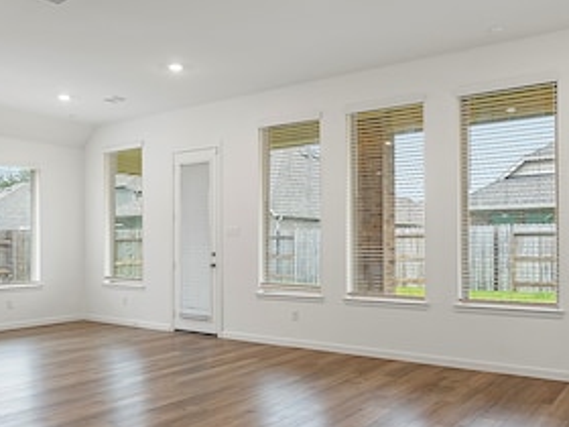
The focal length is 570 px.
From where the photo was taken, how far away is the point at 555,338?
480cm

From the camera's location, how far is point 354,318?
5.96 meters

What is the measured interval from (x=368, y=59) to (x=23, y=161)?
5.22 metres

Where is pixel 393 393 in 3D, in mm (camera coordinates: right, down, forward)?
(843, 1408, 4350)

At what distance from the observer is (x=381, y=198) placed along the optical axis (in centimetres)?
596

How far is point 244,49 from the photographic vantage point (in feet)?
17.7

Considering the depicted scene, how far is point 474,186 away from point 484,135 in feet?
1.56

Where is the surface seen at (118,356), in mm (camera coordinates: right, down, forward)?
(-1726, 1505, 5831)

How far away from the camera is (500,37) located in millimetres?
5102

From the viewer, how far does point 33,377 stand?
490cm

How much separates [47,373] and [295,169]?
3.37 m

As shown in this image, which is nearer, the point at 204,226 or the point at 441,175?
the point at 441,175

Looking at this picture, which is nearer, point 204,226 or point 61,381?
point 61,381

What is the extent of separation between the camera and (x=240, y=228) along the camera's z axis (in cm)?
700

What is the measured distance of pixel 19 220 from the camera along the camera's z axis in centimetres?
819

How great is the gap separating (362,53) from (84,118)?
4476 mm

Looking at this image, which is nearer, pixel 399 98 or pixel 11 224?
pixel 399 98

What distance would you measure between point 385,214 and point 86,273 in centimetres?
516

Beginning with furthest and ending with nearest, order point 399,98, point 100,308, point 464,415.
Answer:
1. point 100,308
2. point 399,98
3. point 464,415

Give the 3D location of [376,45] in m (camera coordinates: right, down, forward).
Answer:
(0.84, -1.50, 5.30)

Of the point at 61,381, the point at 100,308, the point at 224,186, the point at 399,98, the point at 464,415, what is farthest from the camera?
the point at 100,308

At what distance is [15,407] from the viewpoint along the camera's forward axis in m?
3.96

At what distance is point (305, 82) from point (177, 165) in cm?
221
